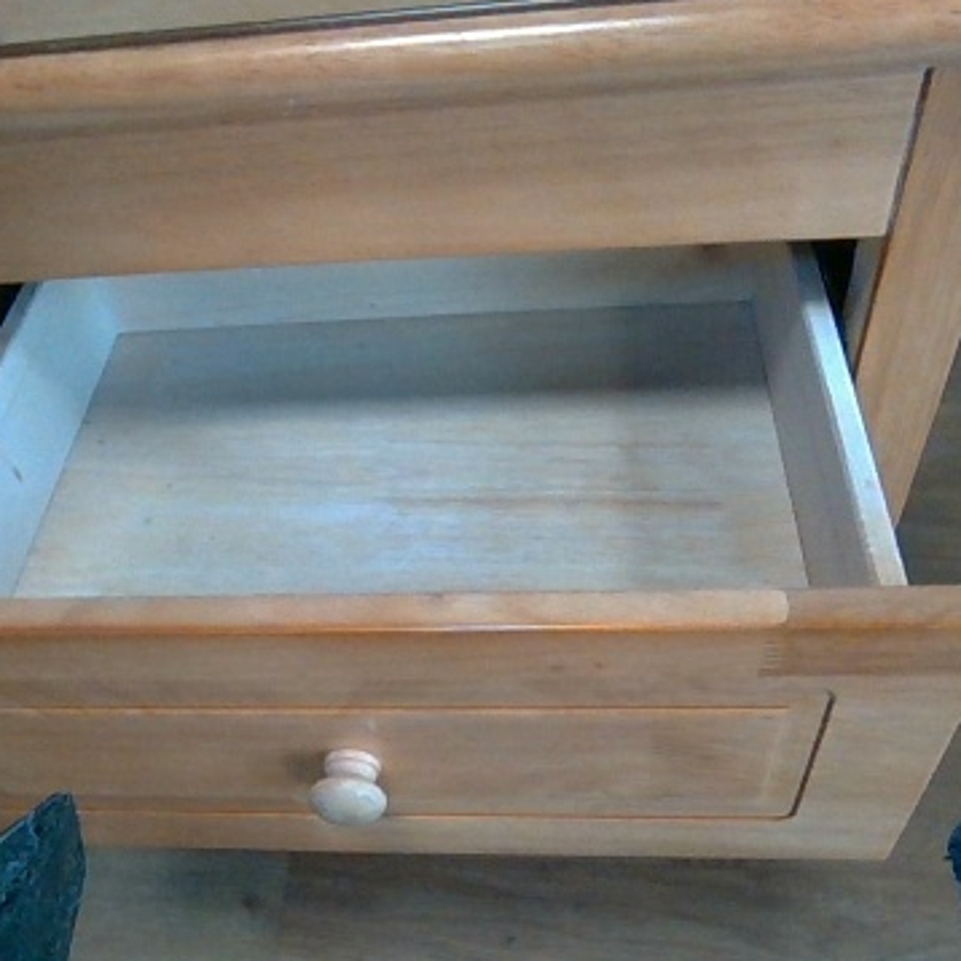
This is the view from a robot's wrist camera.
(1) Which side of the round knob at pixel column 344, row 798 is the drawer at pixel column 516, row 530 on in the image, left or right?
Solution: Right.
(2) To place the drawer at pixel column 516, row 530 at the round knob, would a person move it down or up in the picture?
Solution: Down.
